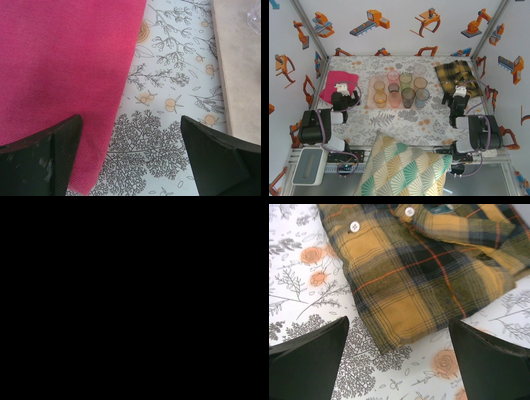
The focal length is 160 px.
As far as I can tell, the plaid cloth at (424,273) is 179 millimeters from the camera.
The distance between the camera and point (300,315) comes out to 188 millimeters.
The estimated distance from point (300,315) to the plaid cloth at (424,273) is 153 millimeters.
From the lens, point (337,377) is about 167 millimeters away.
Compared with point (469,338), point (442,352) is farther from the lens by 74 millimeters.
The distance separating point (279,273) and point (469,338) is roughly 234 millimeters.
